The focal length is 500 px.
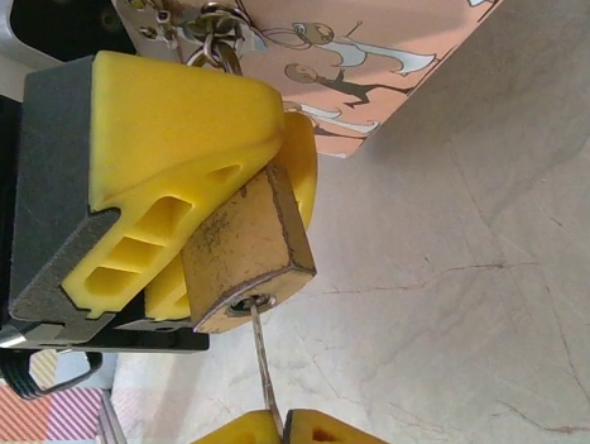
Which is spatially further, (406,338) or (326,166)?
(326,166)

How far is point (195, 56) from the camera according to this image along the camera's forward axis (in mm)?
130

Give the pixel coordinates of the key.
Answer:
(263, 361)

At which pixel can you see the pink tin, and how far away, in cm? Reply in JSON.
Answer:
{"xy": [384, 24], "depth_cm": 11.5}

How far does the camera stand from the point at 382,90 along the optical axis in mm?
146

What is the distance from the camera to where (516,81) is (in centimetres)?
17.9

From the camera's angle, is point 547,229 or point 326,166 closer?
point 547,229

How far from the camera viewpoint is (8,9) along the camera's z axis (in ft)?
0.455

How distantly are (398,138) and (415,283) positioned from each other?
0.069m

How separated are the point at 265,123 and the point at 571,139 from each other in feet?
0.354

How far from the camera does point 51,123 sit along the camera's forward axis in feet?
0.345

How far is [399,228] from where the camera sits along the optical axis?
218 mm

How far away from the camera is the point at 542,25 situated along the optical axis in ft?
0.570

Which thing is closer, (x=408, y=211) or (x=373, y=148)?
(x=408, y=211)

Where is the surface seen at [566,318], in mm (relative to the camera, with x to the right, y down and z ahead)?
(80, 28, 146)

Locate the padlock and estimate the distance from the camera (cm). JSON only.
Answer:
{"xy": [252, 258], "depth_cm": 9.3}

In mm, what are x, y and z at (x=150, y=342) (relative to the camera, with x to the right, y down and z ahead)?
(-44, 37, 149)

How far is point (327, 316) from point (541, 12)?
159mm

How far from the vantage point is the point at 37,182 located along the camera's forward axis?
0.104m

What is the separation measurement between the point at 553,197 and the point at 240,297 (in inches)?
4.45
